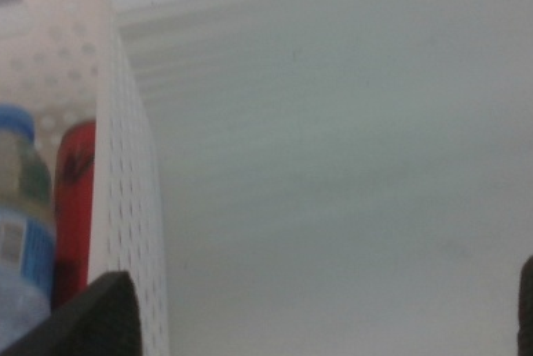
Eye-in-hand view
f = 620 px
1. How far the fingers are from the red can near (77, 204)? (Unit: inches)
10.7
